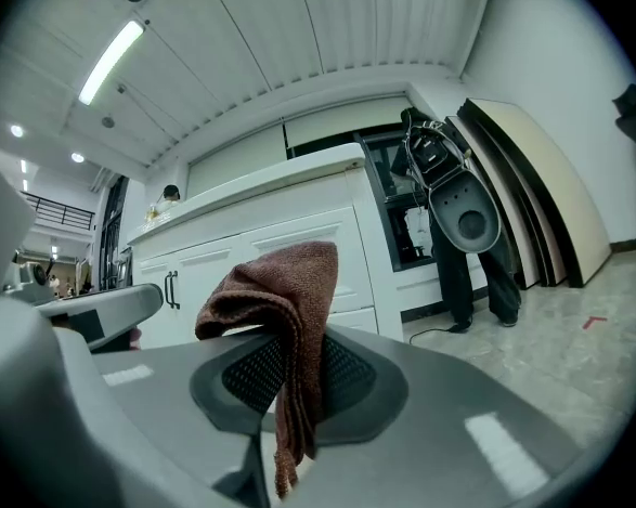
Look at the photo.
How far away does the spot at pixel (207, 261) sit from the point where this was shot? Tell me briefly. Maybe 0.42 metres.
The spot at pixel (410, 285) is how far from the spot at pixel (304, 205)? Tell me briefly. Best guess: 1.22 metres.
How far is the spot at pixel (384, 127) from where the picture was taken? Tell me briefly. Somewhere near 1.57 metres.
